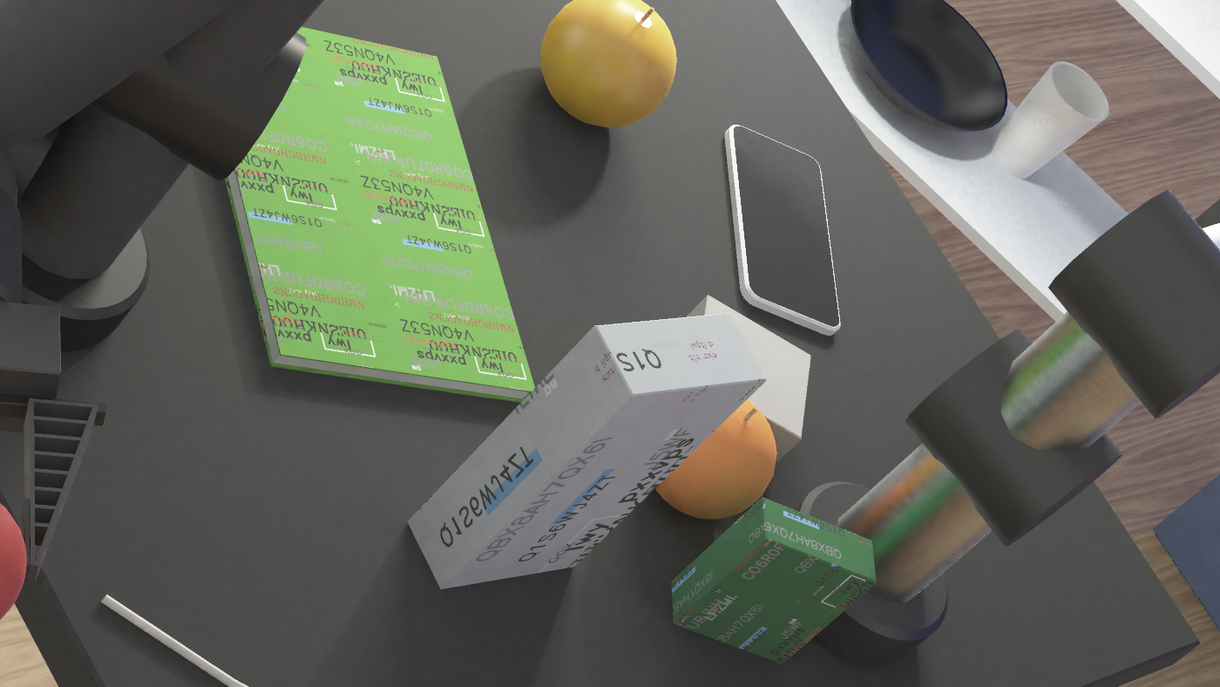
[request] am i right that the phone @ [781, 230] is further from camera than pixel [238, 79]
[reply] Yes.
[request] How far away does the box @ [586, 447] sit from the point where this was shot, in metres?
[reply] 1.54
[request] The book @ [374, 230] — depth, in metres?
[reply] 1.73
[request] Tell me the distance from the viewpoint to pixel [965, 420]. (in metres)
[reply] 1.67
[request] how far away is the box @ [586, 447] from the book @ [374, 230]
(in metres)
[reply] 0.25
